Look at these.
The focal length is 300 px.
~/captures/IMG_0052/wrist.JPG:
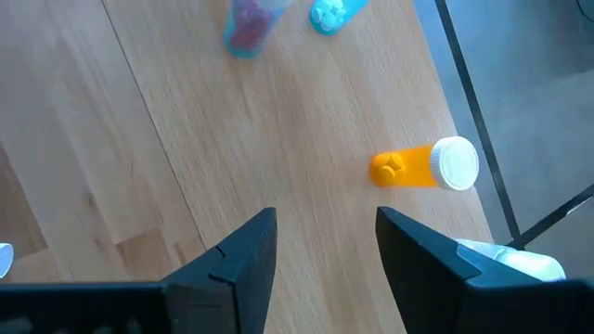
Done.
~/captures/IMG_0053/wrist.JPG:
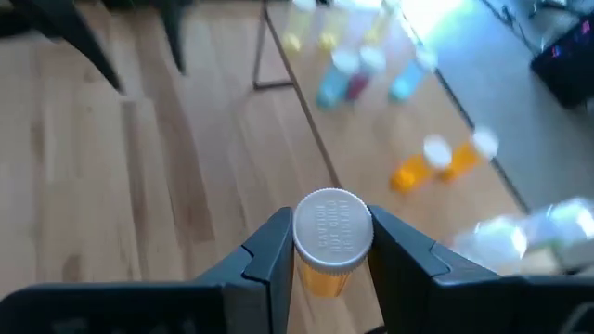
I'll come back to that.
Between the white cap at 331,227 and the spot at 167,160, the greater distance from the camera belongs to the spot at 167,160.
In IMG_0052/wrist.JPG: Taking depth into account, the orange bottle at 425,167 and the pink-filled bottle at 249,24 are 0.111 meters apart.
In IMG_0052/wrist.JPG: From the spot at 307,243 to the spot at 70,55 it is 0.263 meters.
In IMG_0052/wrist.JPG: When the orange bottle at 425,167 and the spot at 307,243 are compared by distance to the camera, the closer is the orange bottle at 425,167.
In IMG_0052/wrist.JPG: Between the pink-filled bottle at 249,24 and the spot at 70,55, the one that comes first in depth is the pink-filled bottle at 249,24.
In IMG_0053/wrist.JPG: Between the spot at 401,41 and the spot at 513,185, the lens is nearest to the spot at 401,41.
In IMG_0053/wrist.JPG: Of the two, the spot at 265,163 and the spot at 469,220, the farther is the spot at 265,163.
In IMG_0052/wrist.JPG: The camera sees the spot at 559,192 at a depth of 1.822 meters.
